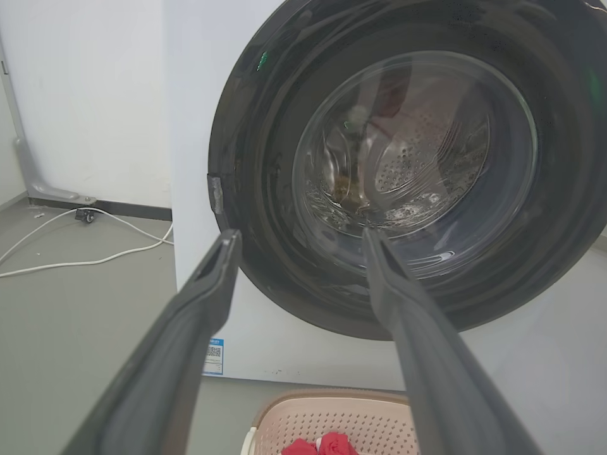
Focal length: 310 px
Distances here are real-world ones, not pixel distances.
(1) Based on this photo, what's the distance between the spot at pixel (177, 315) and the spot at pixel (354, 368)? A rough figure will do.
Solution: Around 61 centimeters.
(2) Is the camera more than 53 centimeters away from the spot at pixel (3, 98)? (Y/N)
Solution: Y.
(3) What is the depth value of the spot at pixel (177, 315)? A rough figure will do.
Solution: Around 7 centimeters.
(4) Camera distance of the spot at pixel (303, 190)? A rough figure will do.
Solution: Around 42 centimeters.
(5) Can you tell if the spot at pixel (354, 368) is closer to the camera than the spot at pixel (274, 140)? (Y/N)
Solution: N.
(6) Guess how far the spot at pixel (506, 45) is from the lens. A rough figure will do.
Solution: Around 29 centimeters.
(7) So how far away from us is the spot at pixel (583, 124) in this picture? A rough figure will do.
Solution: Around 32 centimeters.
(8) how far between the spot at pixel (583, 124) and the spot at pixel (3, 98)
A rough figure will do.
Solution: Around 134 centimeters.
